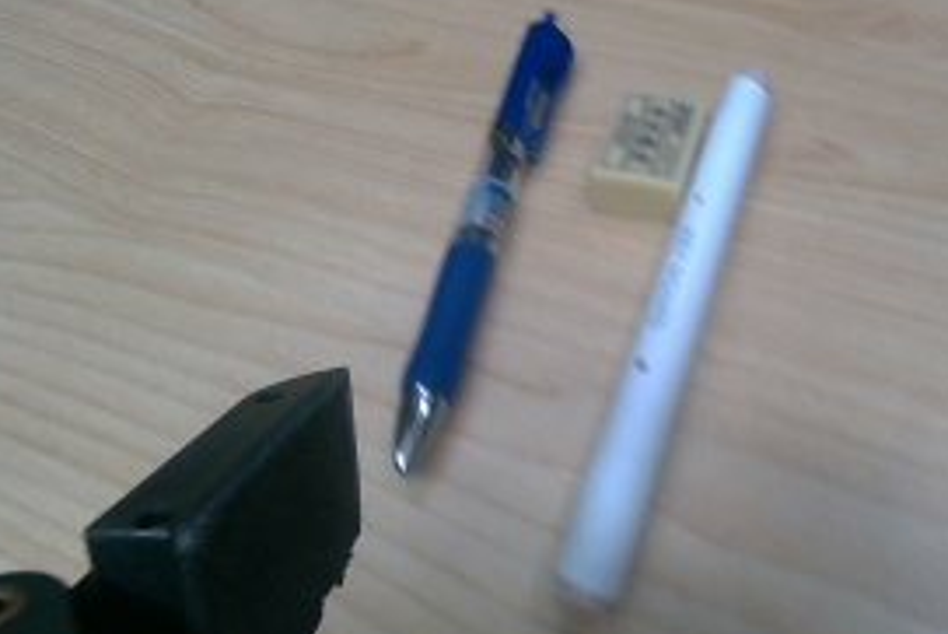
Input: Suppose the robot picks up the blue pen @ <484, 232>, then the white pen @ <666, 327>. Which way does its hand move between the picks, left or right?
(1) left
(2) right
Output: (2)
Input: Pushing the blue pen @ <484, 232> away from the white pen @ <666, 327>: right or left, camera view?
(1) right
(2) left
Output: (2)
